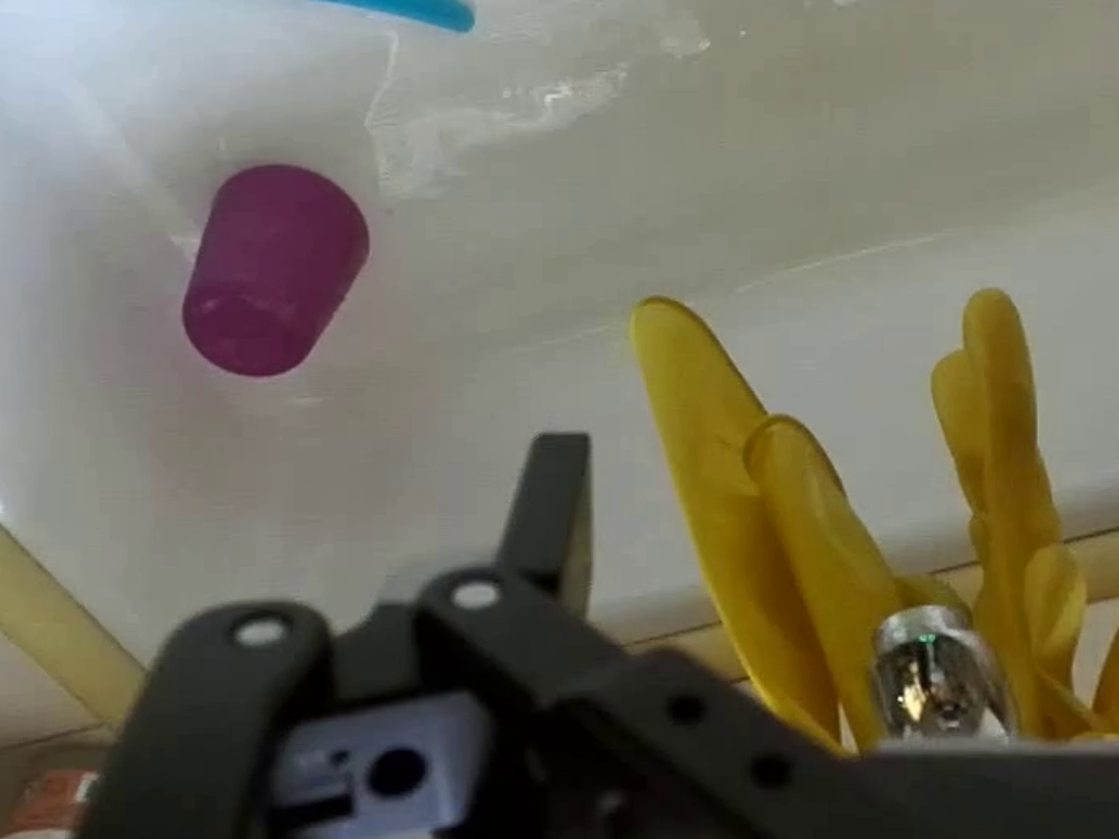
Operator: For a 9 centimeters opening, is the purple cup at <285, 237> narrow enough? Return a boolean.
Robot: True
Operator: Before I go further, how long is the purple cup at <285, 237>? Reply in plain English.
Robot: Approximately 10.5 centimeters.
